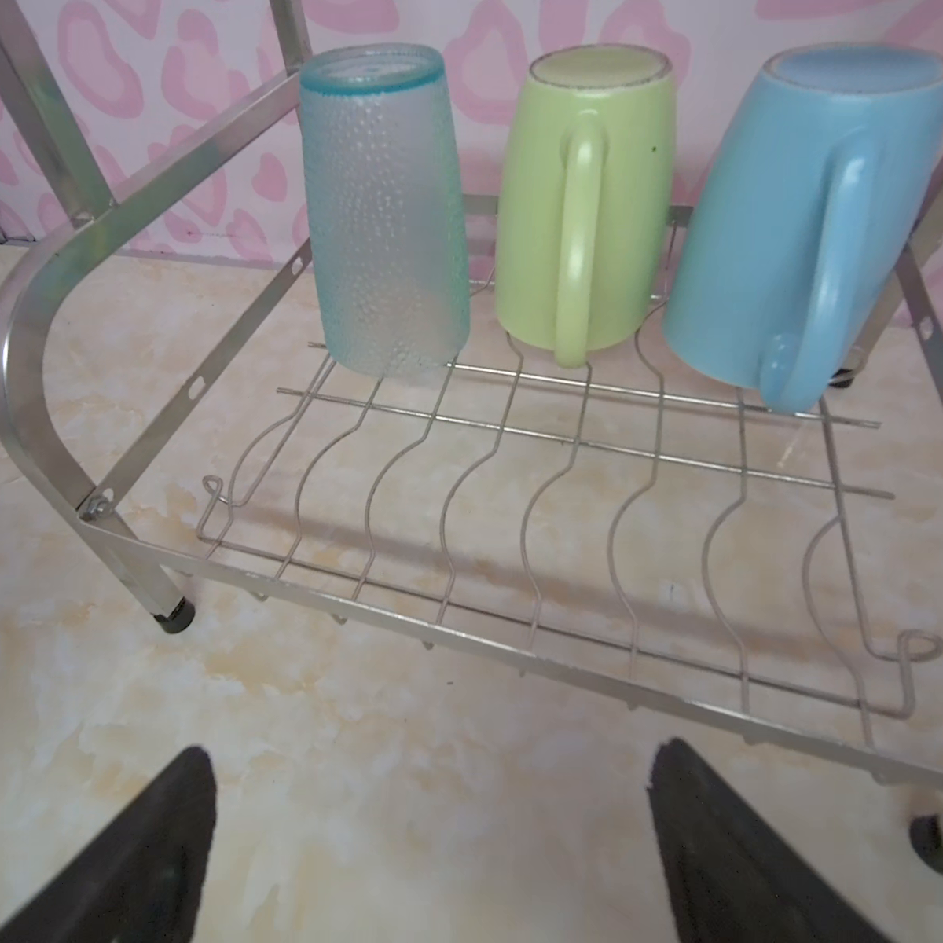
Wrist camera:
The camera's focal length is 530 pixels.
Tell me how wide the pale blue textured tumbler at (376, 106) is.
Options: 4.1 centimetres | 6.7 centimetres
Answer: 6.7 centimetres
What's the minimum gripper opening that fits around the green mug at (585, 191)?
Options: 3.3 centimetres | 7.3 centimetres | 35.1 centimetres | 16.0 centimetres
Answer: 7.3 centimetres
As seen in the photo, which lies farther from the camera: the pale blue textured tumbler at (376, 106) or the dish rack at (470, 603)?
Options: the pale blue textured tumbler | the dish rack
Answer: the dish rack
